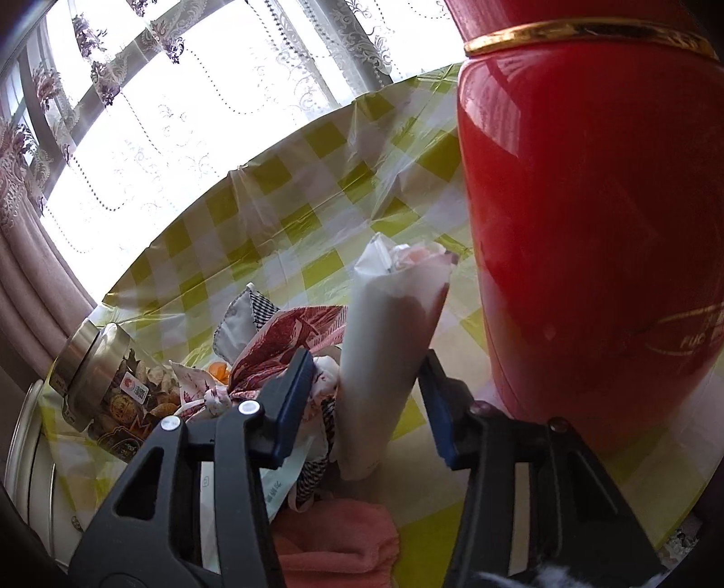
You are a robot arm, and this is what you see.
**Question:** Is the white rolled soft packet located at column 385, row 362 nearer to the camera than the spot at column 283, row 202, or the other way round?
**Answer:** the white rolled soft packet located at column 385, row 362

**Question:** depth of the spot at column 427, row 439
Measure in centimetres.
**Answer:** 14.6 centimetres

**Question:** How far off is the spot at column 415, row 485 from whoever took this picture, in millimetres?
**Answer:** 127 millimetres

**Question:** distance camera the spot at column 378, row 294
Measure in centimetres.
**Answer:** 8.6 centimetres

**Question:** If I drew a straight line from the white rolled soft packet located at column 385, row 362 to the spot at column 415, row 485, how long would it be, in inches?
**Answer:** 3.7 inches

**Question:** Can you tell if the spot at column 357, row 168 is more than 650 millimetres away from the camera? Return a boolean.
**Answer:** false

